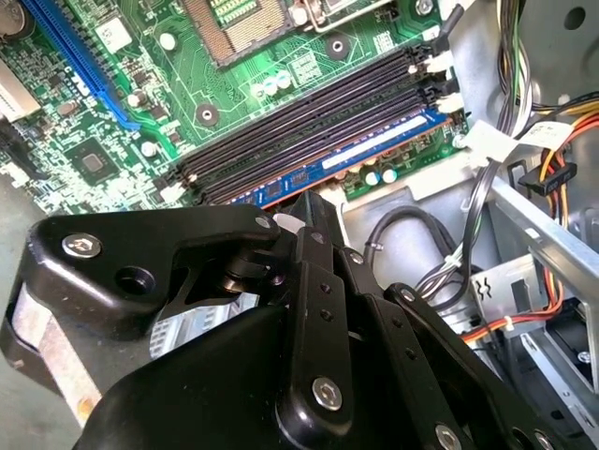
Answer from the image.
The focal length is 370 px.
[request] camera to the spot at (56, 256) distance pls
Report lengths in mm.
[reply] 64 millimeters
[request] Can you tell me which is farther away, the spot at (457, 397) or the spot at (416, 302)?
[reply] the spot at (416, 302)
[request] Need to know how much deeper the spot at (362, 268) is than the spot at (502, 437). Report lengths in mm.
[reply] 46 millimeters
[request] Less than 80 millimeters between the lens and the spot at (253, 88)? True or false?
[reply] false
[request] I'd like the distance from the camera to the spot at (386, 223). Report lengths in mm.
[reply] 235 millimeters
